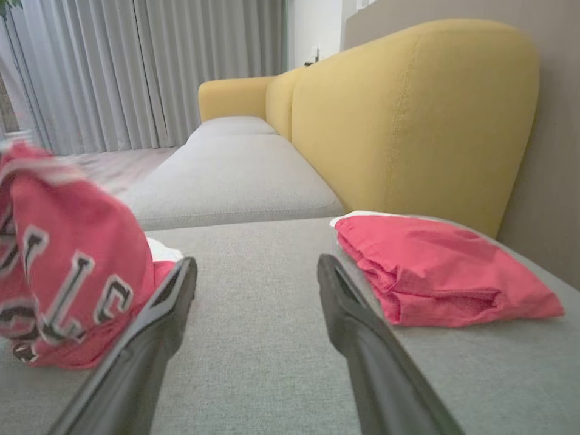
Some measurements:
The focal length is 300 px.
Of the garment at [65, 271] and the spot at pixel [441, 127], which one is farther from the camera?
=> spot at pixel [441, 127]
Which has the larger depth value, the folded red cloth at [435, 271] or the yellow backrest at [410, 108]?
=> yellow backrest
Work out how far the garment at [65, 271] is from the folded red cloth at [435, 271]. Use centimeters.
=> 29.4
How far is the spot at pixel [501, 87] from me, looking through this camera? Use centimeters.
=> 59.6
what is distance of the spot at pixel [471, 75] to the camera
Use centimeters.
=> 58.2
